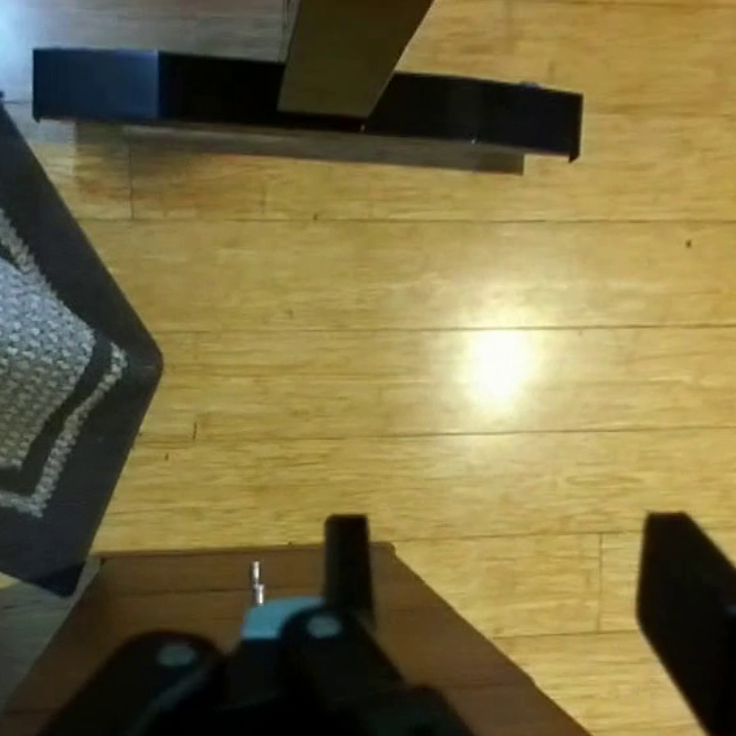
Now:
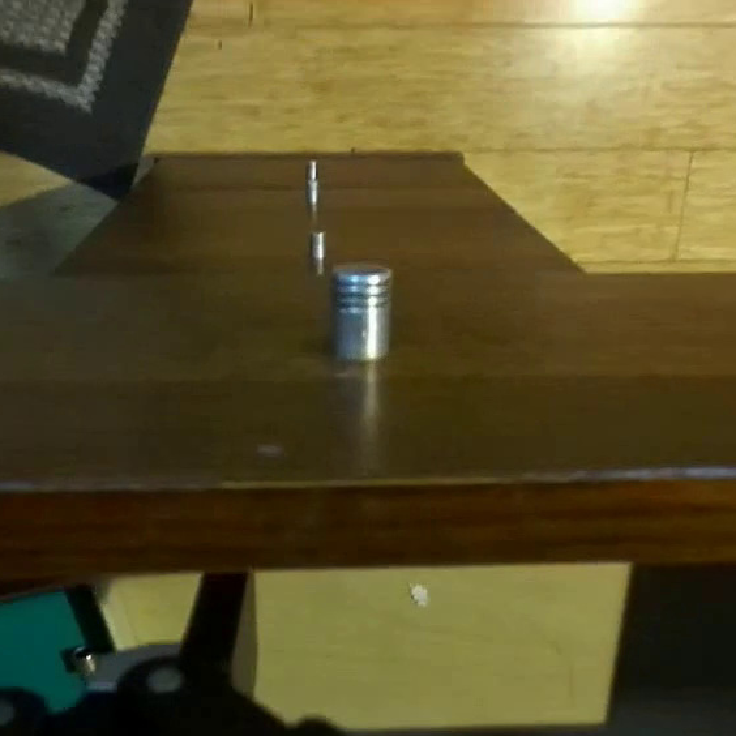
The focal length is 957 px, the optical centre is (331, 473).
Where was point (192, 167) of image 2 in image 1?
[138, 568]
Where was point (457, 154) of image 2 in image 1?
[387, 544]
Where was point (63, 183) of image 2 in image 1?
[9, 582]
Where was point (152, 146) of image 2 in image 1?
[98, 547]
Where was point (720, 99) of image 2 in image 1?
[619, 490]
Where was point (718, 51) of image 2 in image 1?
[610, 450]
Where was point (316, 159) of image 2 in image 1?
[257, 557]
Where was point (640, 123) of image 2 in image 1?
[550, 511]
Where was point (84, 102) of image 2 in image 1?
[35, 509]
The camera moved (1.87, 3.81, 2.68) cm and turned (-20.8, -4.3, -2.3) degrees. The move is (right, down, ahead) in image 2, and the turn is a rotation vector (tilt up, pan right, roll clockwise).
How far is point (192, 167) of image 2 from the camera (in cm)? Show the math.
In image 1: (138, 568)
Lens distortion: small
Without the rotation = (138, 568) rotated by (20.8, 4.3, 2.3) degrees = (211, 208)
Parallax in y = 208 − 167 = 41 px
Pixels from centre = 208 − 473 = -265 px
Depth = (focal length × move down − pixels from centre × move ahead) / parallax = (957 × 3.81 − (-265) × 2.68) / 41 = (3646.17 − (-710.2)) / 41 = 4356.37 / 41 = 106.3 cm
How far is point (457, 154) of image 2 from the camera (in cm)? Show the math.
In image 1: (387, 544)
Lens distortion: small
Without the rotation = (387, 544) rotated by (20.8, 4.3, 2.3) degrees = (468, 192)
Parallax in y = 192 − 154 = 38 px
Pixels from centre = 192 − 473 = -281 px
Depth = (focal length × move down − pixels from centre × move ahead) / parallax = (957 × 3.81 − (-281) × 2.68) / 38 = (3646.17 − (-753.08)) / 38 = 4399.25 / 38 = 115.8 cm
